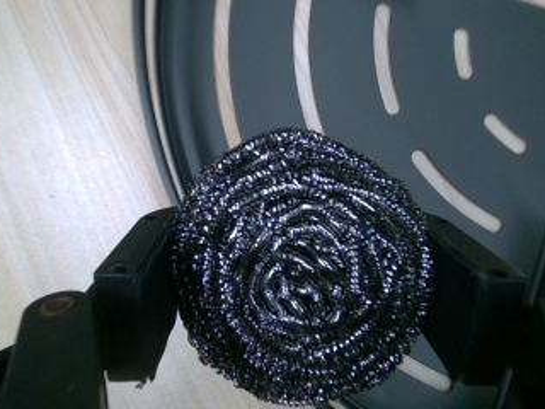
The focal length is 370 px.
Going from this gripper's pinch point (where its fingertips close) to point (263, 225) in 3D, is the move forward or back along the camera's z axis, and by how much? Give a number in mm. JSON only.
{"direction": "back", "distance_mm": 39}

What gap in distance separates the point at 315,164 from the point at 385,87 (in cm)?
12.7

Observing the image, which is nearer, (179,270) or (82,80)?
(179,270)

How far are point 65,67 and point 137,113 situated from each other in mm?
44

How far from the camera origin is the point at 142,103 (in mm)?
181

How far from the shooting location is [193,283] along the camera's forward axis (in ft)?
0.252

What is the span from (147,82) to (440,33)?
5.79 inches

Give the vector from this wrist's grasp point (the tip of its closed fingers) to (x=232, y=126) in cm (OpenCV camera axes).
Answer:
(-2.3, -4.7, 6.9)

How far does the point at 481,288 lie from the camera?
6.8 cm

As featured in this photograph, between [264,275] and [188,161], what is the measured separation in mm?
117

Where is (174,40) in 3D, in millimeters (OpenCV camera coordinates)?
(-49, -82, 180)

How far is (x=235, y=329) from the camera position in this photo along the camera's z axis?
0.246 ft

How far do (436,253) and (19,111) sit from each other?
19.8cm

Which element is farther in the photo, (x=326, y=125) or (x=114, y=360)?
(x=326, y=125)

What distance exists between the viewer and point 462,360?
0.073 meters

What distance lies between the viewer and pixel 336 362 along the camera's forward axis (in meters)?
0.076

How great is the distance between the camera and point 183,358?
0.582 ft

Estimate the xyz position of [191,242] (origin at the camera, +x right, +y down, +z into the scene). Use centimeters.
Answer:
(-1.7, 0.8, 7.7)

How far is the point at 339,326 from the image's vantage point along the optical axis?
0.075 m

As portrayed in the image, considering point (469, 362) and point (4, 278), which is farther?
point (4, 278)

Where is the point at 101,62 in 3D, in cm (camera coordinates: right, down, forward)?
(-8.6, -7.2, 18.1)

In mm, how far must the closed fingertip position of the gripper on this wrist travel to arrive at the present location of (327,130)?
87

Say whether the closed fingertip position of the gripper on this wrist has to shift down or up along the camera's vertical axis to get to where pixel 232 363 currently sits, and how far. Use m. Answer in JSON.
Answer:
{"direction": "down", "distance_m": 0.025}

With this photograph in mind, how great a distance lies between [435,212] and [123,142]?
15.7 cm

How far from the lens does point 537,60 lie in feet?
0.615
